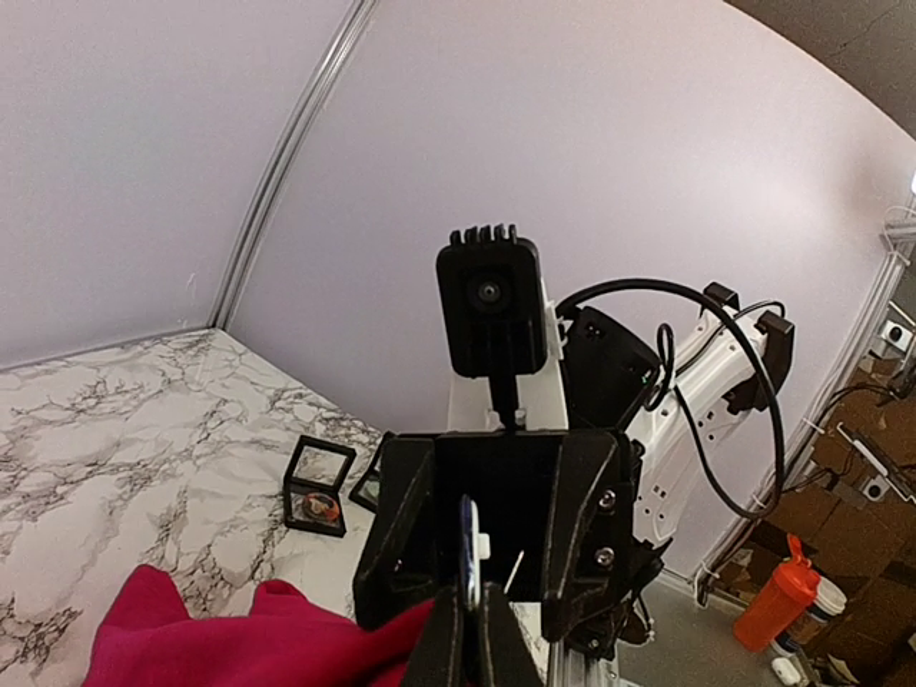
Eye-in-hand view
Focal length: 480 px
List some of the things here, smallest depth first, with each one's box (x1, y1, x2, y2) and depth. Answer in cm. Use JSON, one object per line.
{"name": "orange bottle", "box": [733, 535, 820, 653], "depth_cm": 58.3}
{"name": "cardboard box", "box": [812, 422, 869, 485], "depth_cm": 66.0}
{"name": "cardboard box", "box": [716, 541, 780, 603], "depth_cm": 149.6}
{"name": "cardboard box", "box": [812, 502, 905, 580], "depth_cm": 172.2}
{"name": "cardboard box", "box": [767, 485, 839, 541], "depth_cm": 177.3}

